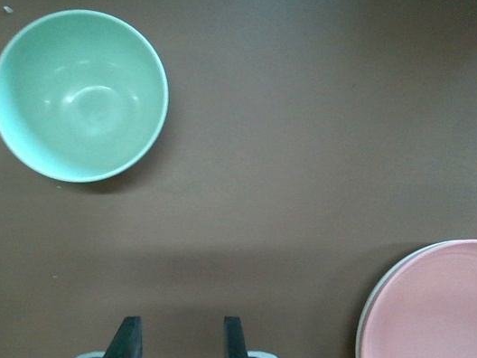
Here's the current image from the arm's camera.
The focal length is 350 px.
Is the separation between the pale green bowl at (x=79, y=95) and the tool tip below 60 cm?
Yes
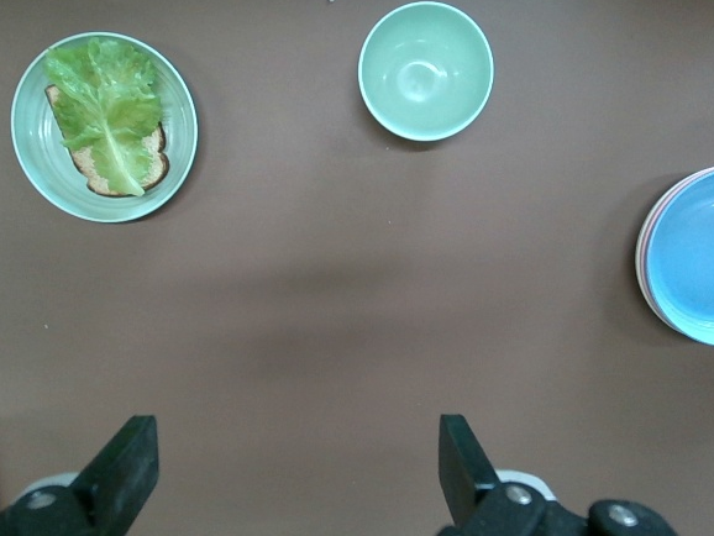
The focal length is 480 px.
Is the separation between the pale green bowl at (x=426, y=59) and the tool tip below 86 cm?
Yes
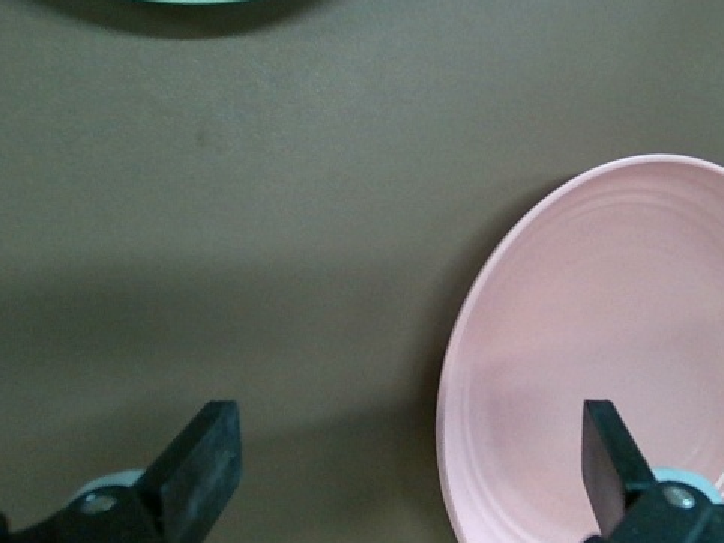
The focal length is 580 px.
Is the separation between the pink plate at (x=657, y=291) and the tool tip below 10 cm?
No
